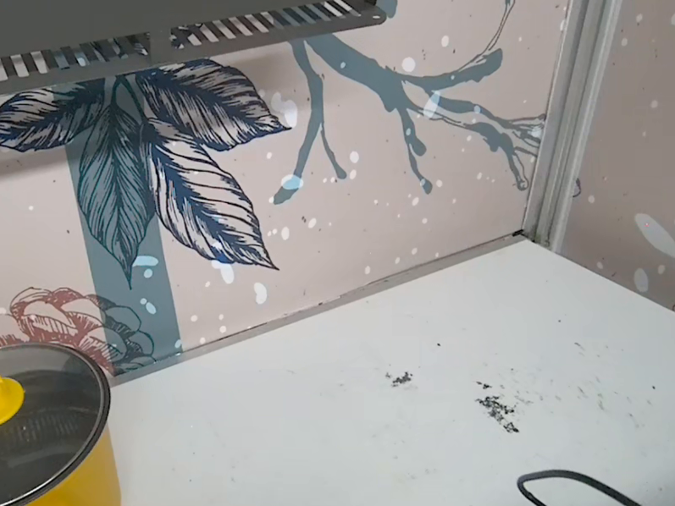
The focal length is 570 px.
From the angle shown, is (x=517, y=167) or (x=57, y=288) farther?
(x=517, y=167)

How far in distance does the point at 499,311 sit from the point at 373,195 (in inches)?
7.80

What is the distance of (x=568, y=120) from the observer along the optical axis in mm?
876

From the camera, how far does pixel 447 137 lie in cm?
79.9

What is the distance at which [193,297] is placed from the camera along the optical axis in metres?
0.659

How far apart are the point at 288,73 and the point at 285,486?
0.398 meters

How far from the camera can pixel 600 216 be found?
2.913 ft

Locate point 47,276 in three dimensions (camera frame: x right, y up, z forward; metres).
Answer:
(-0.302, -0.022, 0.544)

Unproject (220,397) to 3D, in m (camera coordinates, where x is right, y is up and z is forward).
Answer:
(-0.123, -0.142, 0.579)

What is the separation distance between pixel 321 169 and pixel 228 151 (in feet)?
0.417

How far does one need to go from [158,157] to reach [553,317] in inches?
18.98

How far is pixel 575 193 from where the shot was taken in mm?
915

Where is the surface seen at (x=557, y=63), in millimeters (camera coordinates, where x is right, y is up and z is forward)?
(270, 228, 853)

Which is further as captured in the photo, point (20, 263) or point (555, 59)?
point (555, 59)

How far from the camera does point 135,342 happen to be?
2.070 ft

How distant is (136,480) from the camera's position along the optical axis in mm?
480

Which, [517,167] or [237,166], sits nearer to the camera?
[237,166]

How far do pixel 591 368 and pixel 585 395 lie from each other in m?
0.043

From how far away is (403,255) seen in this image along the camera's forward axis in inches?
32.89

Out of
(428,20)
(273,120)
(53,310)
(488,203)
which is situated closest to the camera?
(53,310)

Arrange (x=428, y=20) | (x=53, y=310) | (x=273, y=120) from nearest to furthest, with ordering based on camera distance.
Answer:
(x=53, y=310)
(x=273, y=120)
(x=428, y=20)

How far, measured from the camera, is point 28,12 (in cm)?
31.5

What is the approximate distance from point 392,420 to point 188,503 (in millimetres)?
213
